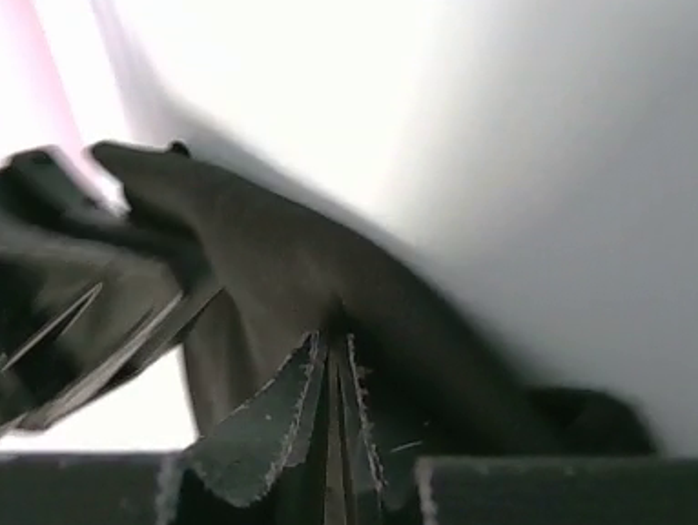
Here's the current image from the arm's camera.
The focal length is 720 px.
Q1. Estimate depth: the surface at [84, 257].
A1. 24.9 cm.

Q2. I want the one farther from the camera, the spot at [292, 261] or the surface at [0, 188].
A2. The surface at [0, 188].

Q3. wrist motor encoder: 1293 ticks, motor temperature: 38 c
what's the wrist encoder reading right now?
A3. 1293 ticks

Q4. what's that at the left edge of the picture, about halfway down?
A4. it's some dark, shiny, creased material with a few bright highlights on it.

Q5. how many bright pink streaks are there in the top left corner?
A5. just one

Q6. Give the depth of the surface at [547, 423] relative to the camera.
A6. 12.5 cm.

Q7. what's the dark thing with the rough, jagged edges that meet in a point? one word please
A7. gripper

